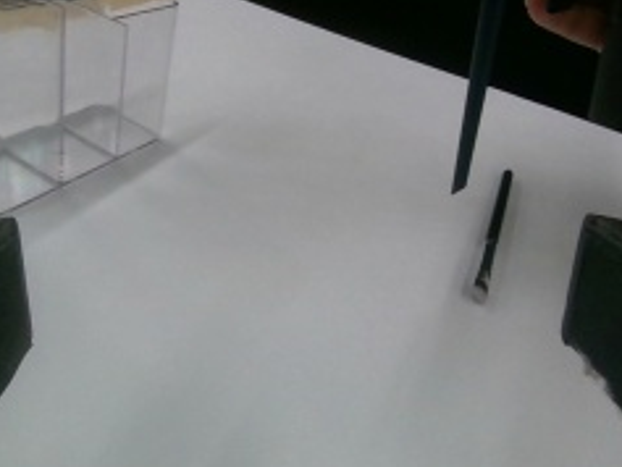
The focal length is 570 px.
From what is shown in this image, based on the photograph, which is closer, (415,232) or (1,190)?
(1,190)

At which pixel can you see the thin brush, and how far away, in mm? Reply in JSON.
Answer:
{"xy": [489, 234], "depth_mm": 345}

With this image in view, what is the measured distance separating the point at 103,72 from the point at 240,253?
0.113 meters

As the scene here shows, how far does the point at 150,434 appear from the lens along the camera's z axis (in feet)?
0.635

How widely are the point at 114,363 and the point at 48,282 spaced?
0.052m

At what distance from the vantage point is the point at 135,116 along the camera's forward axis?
1.015 feet

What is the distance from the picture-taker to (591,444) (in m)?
0.247

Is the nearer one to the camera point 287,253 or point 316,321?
point 316,321

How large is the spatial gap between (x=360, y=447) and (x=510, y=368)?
91 mm

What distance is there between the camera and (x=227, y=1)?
0.606m

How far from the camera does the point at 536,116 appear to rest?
21.24 inches

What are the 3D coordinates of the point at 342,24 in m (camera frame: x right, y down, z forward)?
(0.046, -0.321, 0.871)

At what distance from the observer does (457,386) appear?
252 mm

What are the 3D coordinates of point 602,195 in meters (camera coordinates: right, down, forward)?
(0.207, -0.028, 0.437)

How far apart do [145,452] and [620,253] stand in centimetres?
16.2

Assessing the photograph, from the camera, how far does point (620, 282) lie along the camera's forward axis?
7.8cm

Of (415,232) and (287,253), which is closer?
(287,253)

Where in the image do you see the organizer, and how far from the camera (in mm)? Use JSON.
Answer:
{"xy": [38, 85], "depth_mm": 236}

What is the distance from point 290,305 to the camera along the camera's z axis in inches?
10.31
